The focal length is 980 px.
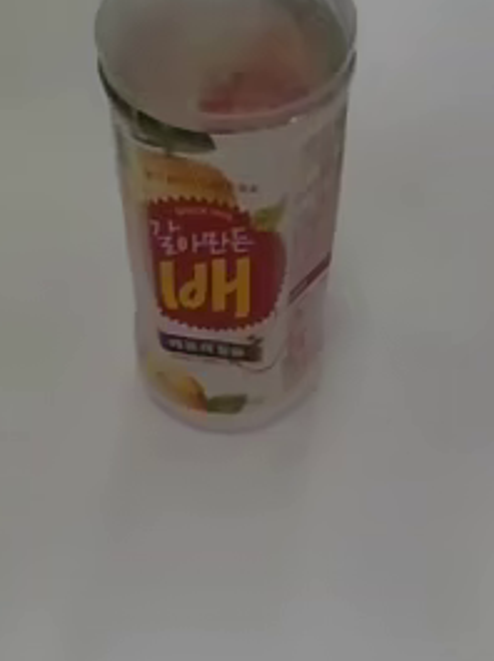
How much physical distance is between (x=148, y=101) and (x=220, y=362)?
0.106 meters

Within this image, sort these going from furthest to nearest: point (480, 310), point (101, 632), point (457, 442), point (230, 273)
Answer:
point (480, 310), point (457, 442), point (101, 632), point (230, 273)

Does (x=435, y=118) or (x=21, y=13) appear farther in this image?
(x=21, y=13)

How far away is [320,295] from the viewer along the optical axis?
0.327m

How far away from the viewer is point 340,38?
246 millimetres

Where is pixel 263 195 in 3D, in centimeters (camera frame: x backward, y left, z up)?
(-26.2, -0.4, 3.5)

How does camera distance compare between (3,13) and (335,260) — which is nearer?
(335,260)

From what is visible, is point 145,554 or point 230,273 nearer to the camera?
point 230,273

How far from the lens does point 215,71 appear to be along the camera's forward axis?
0.237 metres

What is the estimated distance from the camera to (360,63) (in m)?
0.481

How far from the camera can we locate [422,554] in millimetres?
326

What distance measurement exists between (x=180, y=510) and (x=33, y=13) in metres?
0.291

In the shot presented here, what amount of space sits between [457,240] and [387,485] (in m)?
0.121

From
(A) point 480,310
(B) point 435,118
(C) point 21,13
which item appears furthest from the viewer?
(C) point 21,13

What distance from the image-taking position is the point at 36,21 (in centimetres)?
50.1

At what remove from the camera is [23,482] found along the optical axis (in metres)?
0.342

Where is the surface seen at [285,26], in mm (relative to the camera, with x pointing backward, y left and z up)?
(-235, -9, 71)

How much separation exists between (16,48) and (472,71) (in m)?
0.221

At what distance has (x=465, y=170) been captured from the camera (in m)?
0.437

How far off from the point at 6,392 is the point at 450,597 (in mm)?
176

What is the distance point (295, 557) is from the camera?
0.325m

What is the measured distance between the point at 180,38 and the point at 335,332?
17.2cm

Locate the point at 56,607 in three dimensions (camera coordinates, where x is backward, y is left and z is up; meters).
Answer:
(-0.314, 0.062, -0.091)
